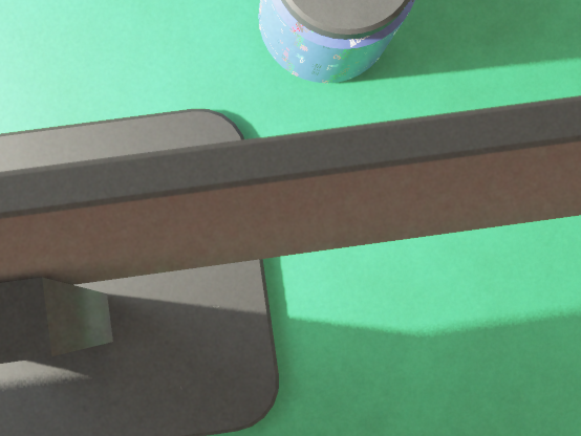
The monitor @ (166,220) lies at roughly 28cm from the camera.
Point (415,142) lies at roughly 23cm from the camera.
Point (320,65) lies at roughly 66cm from the camera.
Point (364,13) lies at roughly 59cm from the camera.
